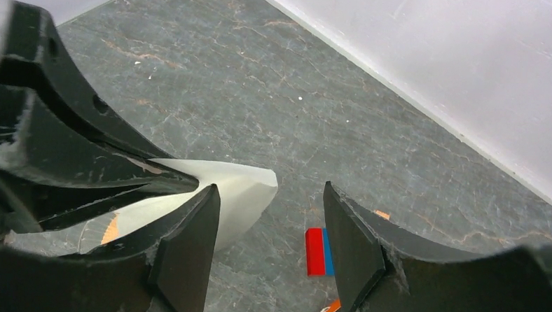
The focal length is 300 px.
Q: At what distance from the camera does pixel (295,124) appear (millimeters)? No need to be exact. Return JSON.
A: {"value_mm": 547}
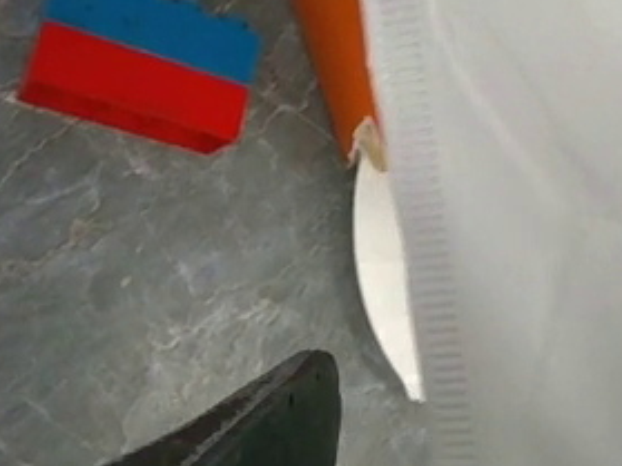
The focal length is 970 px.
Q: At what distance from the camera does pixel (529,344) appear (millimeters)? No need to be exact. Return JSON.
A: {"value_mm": 129}
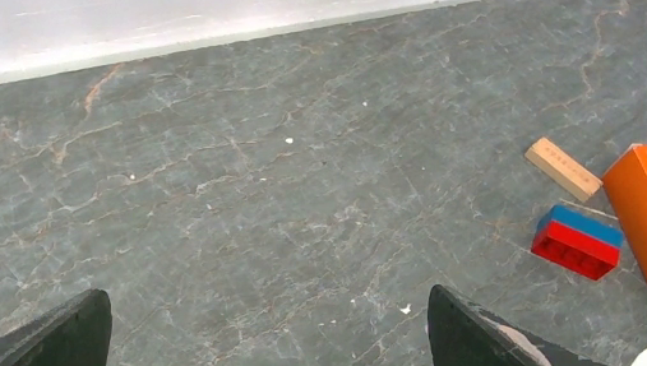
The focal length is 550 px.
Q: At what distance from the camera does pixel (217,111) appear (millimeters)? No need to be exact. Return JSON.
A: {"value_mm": 568}
